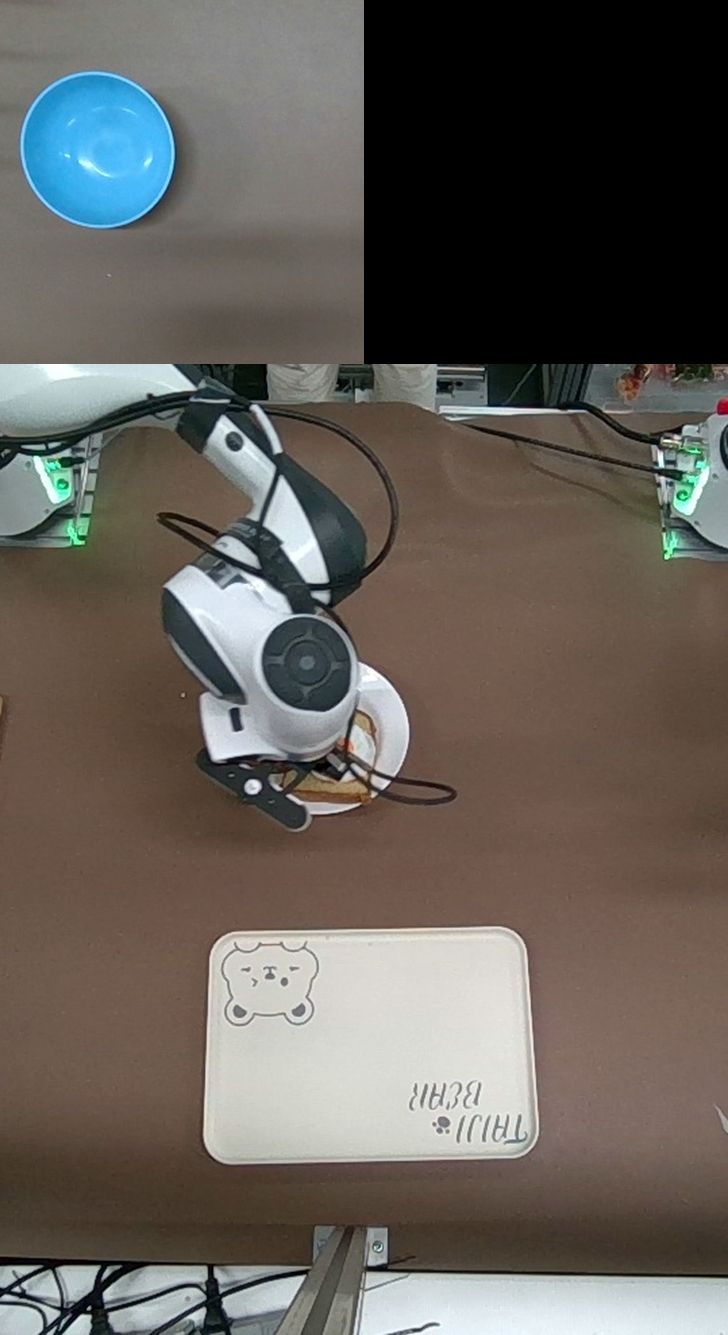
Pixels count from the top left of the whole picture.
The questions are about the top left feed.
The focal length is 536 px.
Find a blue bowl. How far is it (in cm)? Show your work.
Position in the image: (97, 149)
Edges: (19, 151), (175, 151)
Span in the image = 175 − 19 = 156 px
Actual span ≈ 13.6 cm
Distance from the camera = focal length × actual span / span in the image = 536 × 13.6 / 156 = 46.7 cm
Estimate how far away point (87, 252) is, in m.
0.529
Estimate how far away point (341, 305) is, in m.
0.532
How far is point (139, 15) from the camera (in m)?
0.492
